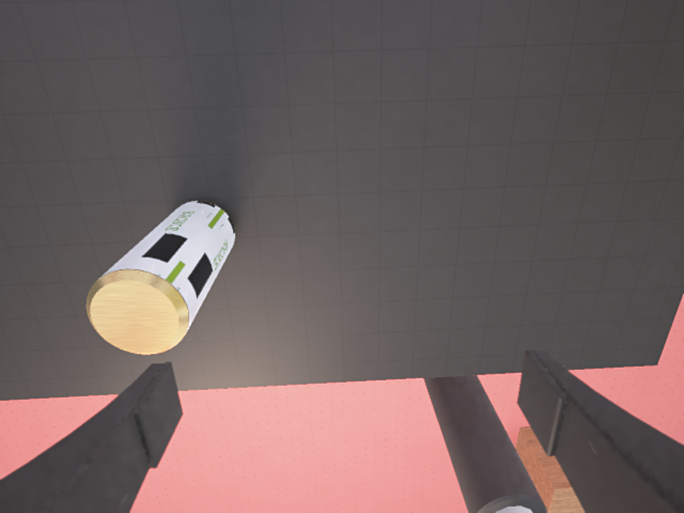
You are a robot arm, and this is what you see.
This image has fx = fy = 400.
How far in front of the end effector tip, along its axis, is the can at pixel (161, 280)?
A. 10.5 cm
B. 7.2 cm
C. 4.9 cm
A.
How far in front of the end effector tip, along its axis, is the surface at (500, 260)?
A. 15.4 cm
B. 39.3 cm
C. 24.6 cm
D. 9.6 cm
C.
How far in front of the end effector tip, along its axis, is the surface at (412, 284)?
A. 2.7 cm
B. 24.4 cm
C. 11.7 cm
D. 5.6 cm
B.
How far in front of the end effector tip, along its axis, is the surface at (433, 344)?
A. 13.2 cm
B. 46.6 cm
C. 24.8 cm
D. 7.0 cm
C.
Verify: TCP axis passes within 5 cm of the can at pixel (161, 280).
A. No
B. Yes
A.
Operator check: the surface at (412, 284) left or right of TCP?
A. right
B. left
A.
